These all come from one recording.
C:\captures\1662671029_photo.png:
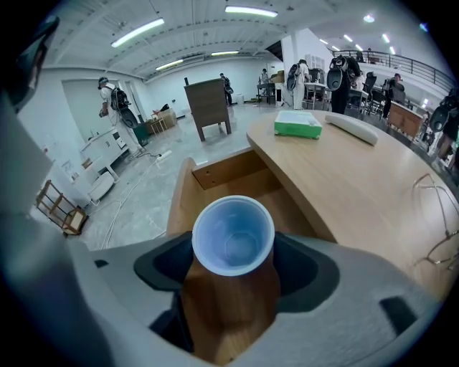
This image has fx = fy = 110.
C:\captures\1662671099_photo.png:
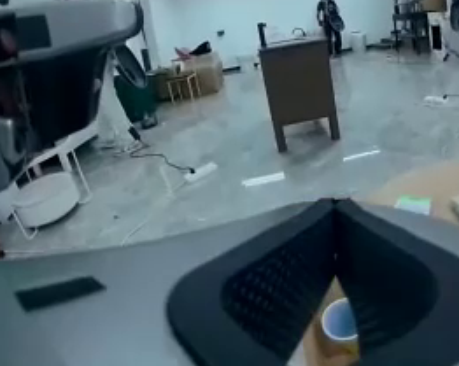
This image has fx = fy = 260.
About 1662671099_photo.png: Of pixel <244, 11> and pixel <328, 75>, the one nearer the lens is pixel <328, 75>.
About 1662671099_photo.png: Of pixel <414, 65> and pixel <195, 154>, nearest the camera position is pixel <195, 154>.
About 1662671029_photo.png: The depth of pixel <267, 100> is 425.0 centimetres.
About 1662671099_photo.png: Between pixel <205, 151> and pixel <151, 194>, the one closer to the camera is pixel <151, 194>.
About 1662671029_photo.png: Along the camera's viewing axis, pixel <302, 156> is 10.7 centimetres out.
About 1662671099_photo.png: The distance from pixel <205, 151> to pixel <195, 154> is 9.0 centimetres.
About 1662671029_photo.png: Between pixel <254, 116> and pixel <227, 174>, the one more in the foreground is pixel <227, 174>.
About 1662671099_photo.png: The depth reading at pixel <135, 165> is 238.9 centimetres.
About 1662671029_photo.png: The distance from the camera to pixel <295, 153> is 11.1 centimetres.
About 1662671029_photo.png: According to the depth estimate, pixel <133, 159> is 168.9 centimetres from the camera.
